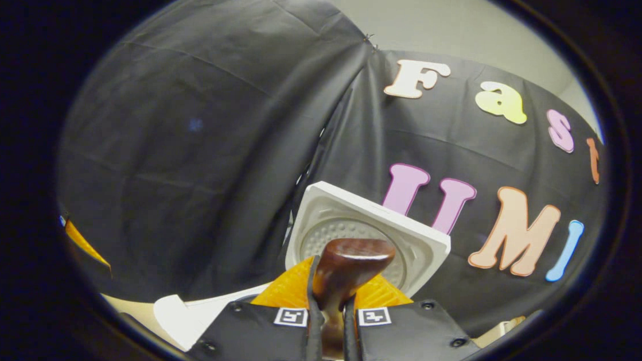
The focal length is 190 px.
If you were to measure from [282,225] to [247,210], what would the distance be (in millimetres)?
133

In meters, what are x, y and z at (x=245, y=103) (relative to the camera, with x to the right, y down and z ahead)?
(-0.251, -0.285, 0.519)

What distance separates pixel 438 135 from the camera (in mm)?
548

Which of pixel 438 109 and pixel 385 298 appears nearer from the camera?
pixel 385 298

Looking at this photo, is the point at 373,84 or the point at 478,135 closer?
the point at 478,135

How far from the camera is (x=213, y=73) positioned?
1.528ft

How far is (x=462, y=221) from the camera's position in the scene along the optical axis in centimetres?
43.9

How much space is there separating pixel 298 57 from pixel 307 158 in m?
0.443

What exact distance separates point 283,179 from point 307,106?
12.99 inches

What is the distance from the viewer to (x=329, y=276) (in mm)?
73

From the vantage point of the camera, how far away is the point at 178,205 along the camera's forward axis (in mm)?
494

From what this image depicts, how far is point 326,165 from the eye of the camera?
701 millimetres

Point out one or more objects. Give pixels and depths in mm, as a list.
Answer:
- wooden spoon (343, 272): 69 mm

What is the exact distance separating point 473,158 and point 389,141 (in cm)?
32.9

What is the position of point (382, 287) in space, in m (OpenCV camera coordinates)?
(0.036, 0.074, 0.089)

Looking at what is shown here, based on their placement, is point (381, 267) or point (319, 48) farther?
point (319, 48)

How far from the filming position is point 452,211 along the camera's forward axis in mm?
464

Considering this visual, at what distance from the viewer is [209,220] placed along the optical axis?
0.560 metres
